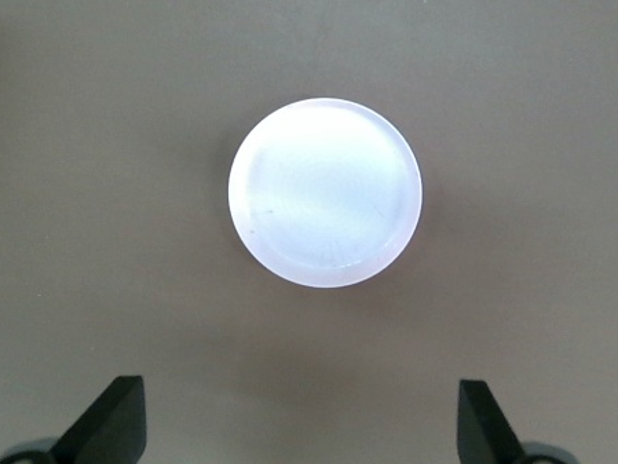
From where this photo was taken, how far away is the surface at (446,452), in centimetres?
Looks like 59.6 centimetres.
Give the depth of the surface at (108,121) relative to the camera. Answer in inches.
20.6 inches.
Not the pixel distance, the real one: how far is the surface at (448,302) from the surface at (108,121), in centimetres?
Best guess: 38.5 centimetres.
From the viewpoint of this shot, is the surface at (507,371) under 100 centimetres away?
Yes
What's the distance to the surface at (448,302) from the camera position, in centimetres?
Maybe 54.8 centimetres.
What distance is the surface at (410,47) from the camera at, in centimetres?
It's roughly 48.2 centimetres from the lens.
